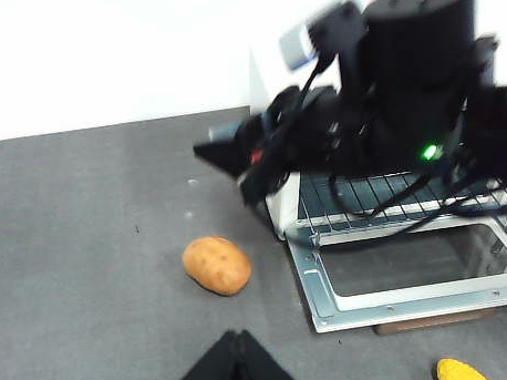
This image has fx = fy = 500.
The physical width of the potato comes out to 0.09 m.
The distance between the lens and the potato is 0.60 m.
